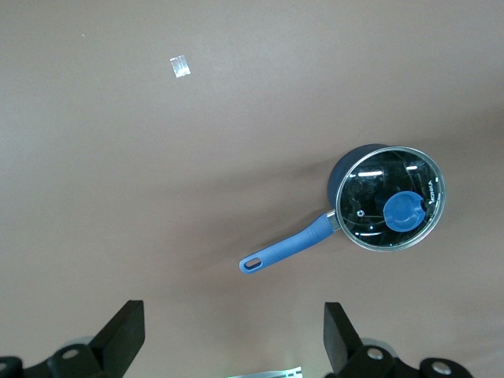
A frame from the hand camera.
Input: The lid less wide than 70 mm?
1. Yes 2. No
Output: 2
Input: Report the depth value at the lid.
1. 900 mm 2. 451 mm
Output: 2
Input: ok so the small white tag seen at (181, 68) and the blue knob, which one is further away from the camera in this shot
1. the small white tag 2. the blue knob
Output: 1
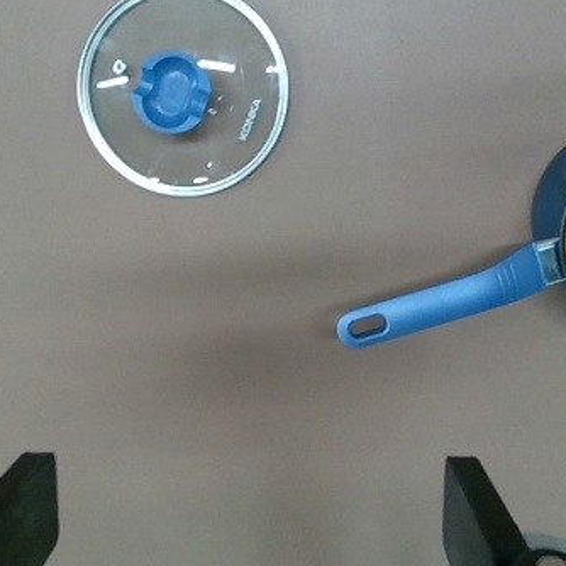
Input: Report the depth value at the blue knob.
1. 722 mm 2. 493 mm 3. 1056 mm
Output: 2
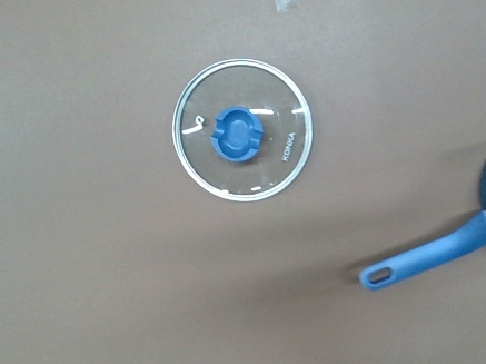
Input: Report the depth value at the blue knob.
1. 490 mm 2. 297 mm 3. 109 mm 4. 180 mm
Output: 1
